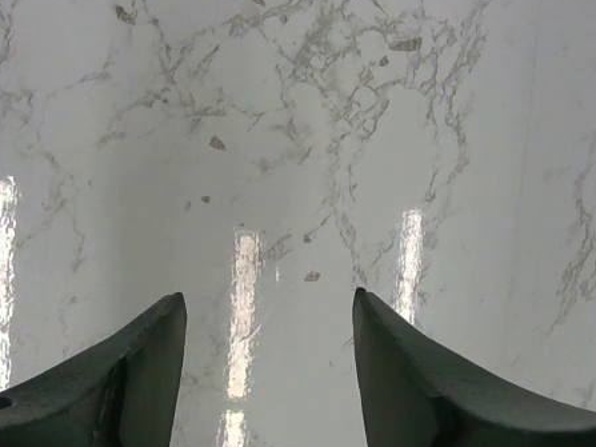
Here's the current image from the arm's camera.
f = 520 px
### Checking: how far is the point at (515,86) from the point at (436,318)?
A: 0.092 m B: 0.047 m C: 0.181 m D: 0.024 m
C

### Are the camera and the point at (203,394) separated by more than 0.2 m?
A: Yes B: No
A

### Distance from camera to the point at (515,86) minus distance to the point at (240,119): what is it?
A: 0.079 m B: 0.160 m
A

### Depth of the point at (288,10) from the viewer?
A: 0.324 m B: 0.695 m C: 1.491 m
A

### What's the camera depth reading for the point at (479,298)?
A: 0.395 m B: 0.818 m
A

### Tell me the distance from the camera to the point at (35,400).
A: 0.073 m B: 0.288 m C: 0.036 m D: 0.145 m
A

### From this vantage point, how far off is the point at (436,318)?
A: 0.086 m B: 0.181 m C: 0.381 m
C

